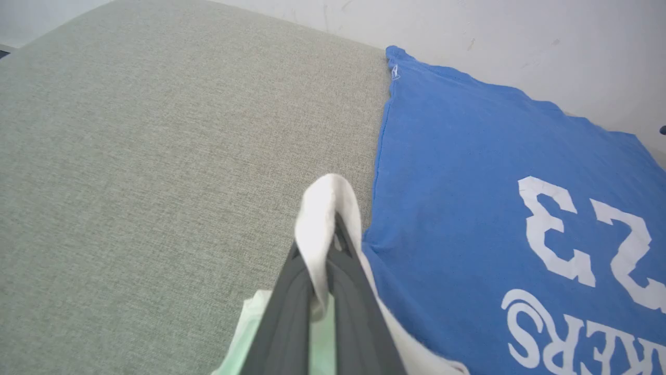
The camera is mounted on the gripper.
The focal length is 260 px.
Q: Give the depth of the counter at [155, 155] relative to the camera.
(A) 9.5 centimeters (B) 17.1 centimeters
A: B
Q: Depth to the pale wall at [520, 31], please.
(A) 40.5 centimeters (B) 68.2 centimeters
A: A
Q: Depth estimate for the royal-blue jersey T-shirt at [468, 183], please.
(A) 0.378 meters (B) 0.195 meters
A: B
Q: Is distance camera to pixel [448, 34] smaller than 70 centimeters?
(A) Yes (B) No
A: A
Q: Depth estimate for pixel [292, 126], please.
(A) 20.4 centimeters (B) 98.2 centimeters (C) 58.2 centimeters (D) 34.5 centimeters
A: A
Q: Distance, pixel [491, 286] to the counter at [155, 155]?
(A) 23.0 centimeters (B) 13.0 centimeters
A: A
